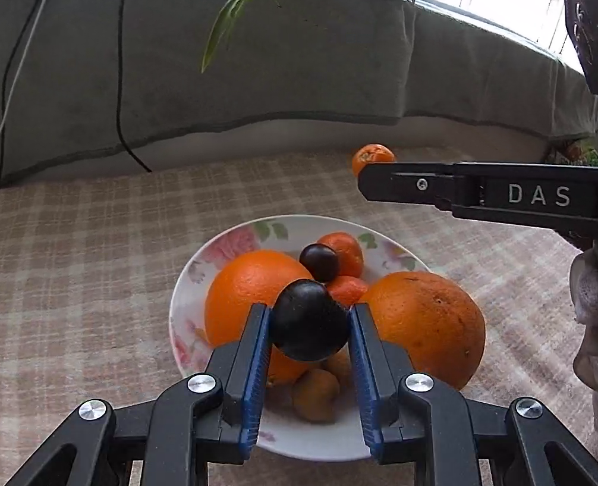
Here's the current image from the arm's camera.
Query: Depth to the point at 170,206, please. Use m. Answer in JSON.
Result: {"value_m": 0.309}
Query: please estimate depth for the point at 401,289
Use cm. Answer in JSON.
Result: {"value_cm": 17.1}
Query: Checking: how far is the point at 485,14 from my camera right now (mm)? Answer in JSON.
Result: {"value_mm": 1199}
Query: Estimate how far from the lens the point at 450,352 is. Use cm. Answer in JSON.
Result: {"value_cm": 15.3}
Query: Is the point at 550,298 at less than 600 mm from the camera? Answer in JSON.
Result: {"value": true}
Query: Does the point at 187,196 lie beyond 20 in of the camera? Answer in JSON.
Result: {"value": false}
